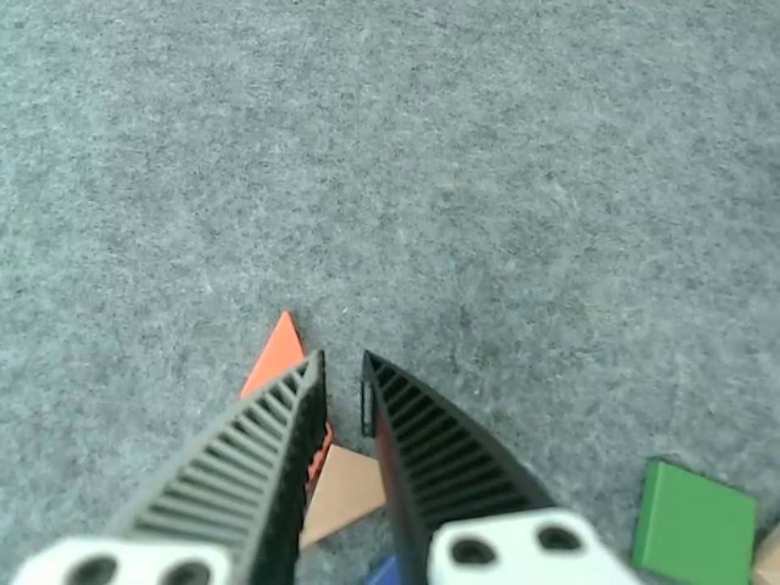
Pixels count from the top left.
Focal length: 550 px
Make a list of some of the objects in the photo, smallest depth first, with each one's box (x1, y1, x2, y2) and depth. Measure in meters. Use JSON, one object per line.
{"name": "orange triangular block", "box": [300, 445, 385, 548], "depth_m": 0.176}
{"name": "green block", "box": [633, 461, 756, 585], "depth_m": 0.182}
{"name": "orange triangular block", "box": [240, 311, 303, 397], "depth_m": 0.190}

